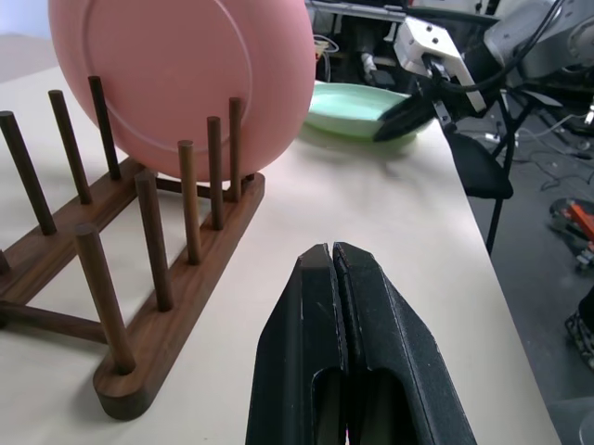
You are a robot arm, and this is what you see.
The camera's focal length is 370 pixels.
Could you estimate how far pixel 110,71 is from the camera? around 253 mm
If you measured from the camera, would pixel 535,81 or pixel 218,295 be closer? pixel 218,295
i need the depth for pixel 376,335 around 64 mm
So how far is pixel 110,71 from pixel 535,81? around 379 mm
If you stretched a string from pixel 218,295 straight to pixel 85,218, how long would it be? around 112 mm
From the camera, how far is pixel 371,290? around 75 mm
